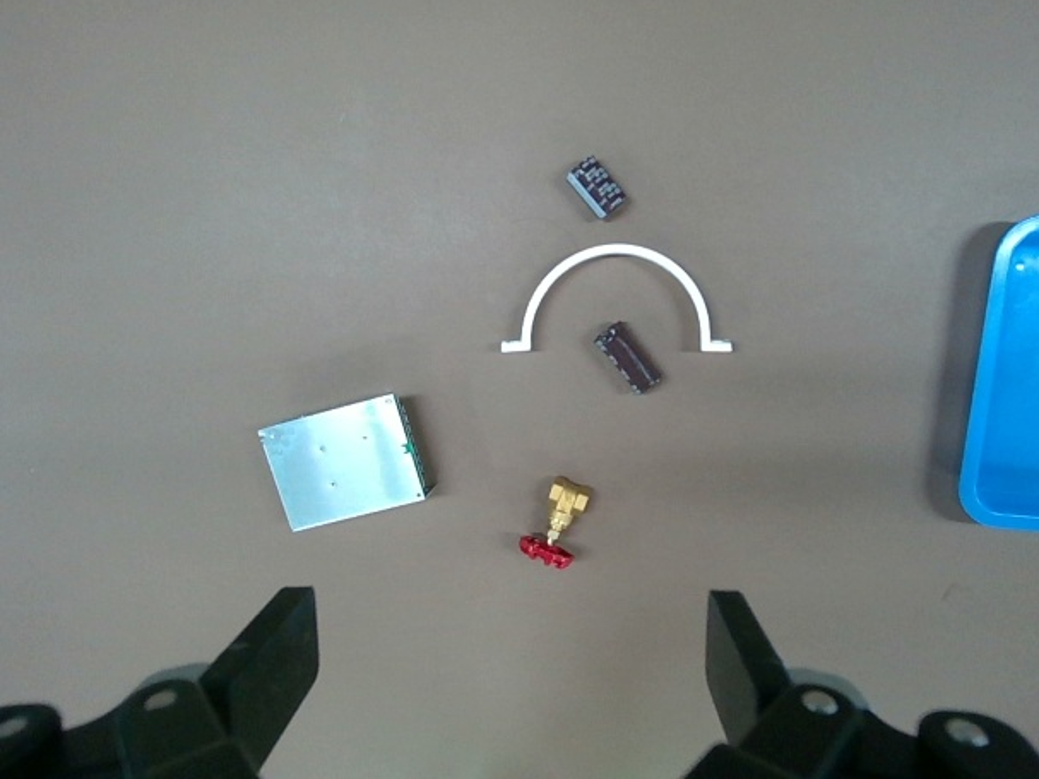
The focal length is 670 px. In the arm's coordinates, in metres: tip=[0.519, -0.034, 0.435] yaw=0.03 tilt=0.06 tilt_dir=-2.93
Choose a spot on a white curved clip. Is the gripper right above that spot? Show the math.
White curved clip: pixel (618, 249)
Spot straight below the gripper: (573, 395)
Error right in the image ≈ 0.043 m
Error up in the image ≈ 0.127 m
Image right, in the arm's axes = (cos(yaw), sin(yaw)) = (cos(0.03), sin(0.03)) = (1.000, 0.030)
Image up, in the arm's axes = (-sin(yaw), cos(yaw)) = (-0.030, 1.000)
Move = error right · image right + error up · image up = 0.043 · (1.000, 0.030) + 0.127 · (-0.030, 1.000) = (0.039, 0.128) m
Target = tip + move = (0.519, -0.034) + (0.039, 0.128) = (0.558, 0.094) m
Distance to move = √(0.039² + 0.128²) = 0.134 m
Lined up (within 0.02 m)? 0.134 ≥ 0.02, so no
